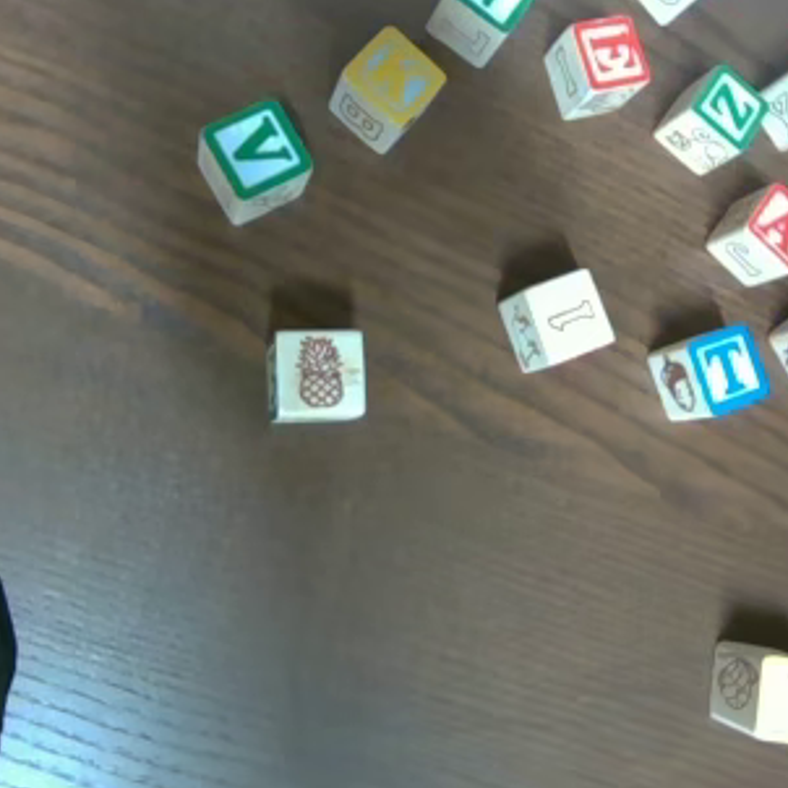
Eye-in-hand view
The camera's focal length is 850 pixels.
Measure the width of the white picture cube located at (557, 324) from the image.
3.8 cm
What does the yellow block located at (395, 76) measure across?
3.1 cm
